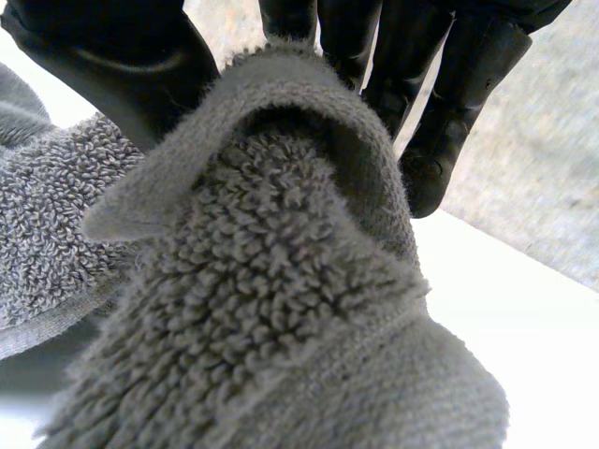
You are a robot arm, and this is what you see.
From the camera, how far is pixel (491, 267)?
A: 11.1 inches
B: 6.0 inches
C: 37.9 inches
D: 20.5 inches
D
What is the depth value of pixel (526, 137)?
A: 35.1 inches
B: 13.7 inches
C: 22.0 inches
C
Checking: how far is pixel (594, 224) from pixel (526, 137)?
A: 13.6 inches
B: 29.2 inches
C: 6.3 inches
C
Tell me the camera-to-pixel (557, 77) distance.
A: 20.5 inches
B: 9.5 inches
A
